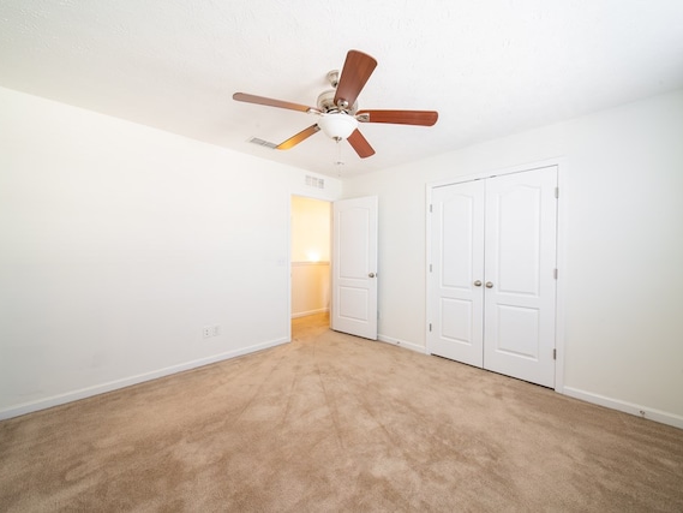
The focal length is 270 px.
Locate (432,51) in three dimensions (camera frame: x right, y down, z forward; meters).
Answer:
(0.56, -1.24, 1.62)

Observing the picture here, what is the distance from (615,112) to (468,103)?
1.20 metres

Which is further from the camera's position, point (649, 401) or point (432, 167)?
point (432, 167)

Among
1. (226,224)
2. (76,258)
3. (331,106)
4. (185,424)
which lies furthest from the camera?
(226,224)

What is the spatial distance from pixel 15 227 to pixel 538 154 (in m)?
4.47

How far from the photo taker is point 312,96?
2.11 metres

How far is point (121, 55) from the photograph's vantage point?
68.4 inches

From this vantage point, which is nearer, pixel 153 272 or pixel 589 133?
pixel 589 133

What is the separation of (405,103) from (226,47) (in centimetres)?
131

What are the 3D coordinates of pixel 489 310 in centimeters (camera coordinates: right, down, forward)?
(159, 58, 285)

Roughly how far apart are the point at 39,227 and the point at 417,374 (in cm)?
355

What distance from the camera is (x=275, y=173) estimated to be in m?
3.63

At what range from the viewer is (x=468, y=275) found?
3.01 meters

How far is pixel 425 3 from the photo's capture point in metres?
1.32

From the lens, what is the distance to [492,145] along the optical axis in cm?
283

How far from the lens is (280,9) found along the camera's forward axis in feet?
4.54

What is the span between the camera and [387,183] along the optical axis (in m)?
3.82

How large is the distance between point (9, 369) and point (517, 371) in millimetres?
4314

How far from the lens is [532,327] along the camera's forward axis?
8.44 ft

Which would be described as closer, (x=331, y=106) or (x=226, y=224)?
(x=331, y=106)

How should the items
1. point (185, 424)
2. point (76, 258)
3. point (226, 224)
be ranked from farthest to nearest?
point (226, 224), point (76, 258), point (185, 424)

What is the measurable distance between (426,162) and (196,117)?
2.56 m

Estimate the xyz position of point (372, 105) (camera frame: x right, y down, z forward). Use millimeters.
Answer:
(254, -1218, 2161)
